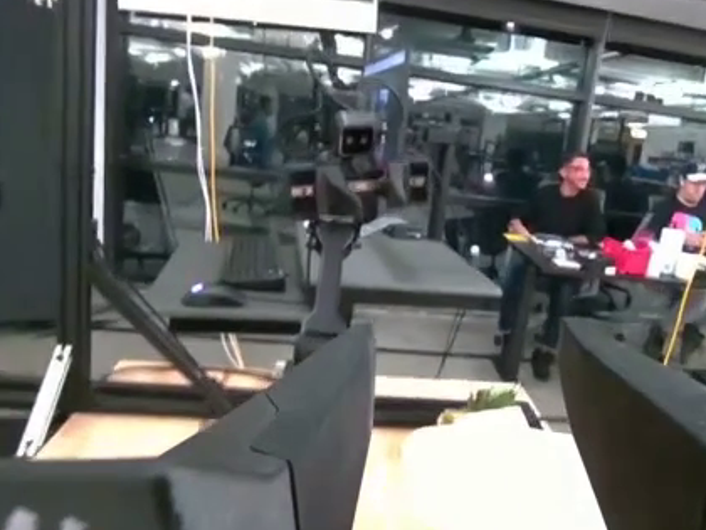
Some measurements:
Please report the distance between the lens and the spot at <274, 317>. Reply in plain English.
Seen from the camera, the spot at <274, 317> lies at a depth of 1.18 m.
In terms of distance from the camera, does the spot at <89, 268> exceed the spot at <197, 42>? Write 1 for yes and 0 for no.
0
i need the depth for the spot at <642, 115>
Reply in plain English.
The spot at <642, 115> is at a depth of 3.89 m.
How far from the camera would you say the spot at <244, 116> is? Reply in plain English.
The spot at <244, 116> appears at a camera distance of 3.71 m.
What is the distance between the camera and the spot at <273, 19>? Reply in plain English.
The spot at <273, 19> appears at a camera distance of 3.50 m.
